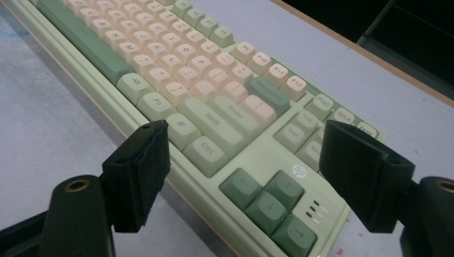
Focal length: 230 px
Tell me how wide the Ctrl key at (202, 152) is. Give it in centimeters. 2.2 centimeters wide.
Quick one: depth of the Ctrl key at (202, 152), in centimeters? I'd estimate 13.7 centimeters.
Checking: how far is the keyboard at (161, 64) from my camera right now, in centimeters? Roughly 18.3 centimeters.
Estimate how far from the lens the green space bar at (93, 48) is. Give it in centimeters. Close to 17.1 centimeters.
